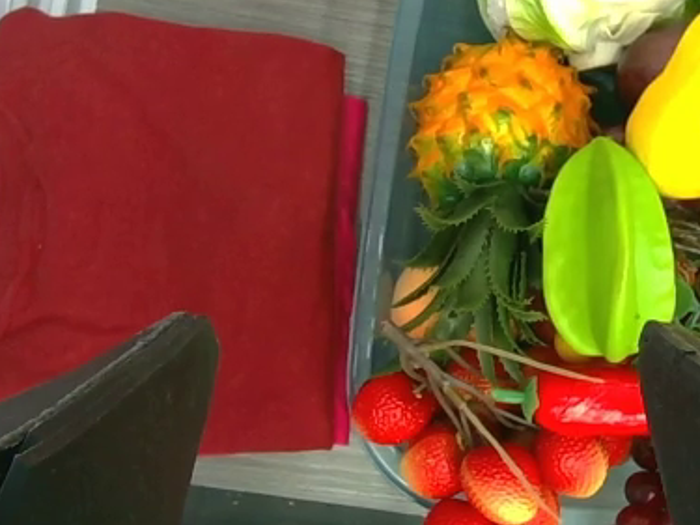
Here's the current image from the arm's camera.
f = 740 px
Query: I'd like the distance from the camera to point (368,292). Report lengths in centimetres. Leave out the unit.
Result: 38.3
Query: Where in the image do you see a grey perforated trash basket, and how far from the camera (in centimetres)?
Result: Grey perforated trash basket not visible.
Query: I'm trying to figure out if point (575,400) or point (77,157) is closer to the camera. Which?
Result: point (575,400)
